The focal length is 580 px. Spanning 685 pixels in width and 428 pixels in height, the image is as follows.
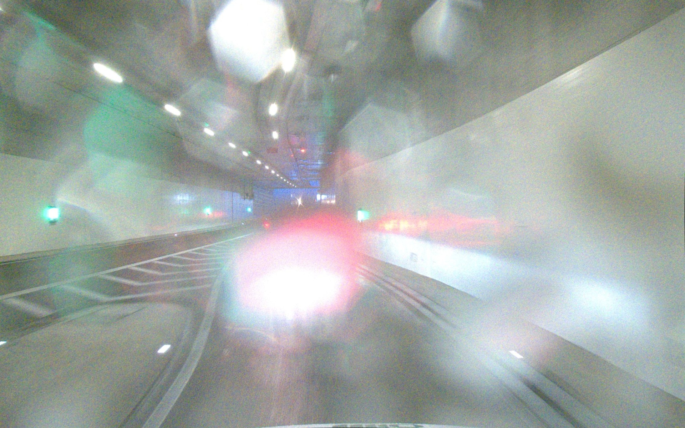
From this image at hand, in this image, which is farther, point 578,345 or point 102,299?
point 102,299

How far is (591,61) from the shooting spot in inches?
245

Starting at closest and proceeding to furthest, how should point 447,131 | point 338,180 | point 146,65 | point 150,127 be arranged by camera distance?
point 447,131 < point 146,65 < point 150,127 < point 338,180

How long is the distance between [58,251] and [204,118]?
7.13 m

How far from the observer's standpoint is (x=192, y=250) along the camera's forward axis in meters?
22.5

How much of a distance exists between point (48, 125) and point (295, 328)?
16456 millimetres

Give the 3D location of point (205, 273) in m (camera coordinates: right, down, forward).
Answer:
(-3.59, 1.50, 14.47)

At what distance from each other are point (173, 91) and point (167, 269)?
5798 mm

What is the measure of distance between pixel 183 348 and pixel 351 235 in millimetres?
16553

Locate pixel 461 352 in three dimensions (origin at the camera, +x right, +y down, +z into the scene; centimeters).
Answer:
(129, 154, 655)

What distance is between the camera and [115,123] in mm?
23604

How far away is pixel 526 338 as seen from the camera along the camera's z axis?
22.9 ft

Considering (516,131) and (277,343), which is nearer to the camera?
(277,343)

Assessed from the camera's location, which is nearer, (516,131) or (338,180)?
(516,131)

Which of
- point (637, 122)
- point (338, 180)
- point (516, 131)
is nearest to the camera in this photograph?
point (637, 122)

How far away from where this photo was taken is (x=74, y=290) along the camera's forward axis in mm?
10967

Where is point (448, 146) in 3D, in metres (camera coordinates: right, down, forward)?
(2.06, -1.26, 11.82)

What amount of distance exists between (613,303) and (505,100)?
13.0 feet

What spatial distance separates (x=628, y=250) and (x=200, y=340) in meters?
4.82

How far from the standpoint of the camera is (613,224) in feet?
19.1

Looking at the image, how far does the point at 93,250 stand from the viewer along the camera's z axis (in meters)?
21.6

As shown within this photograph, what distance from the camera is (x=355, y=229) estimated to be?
2216 cm

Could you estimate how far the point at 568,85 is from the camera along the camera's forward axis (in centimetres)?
679
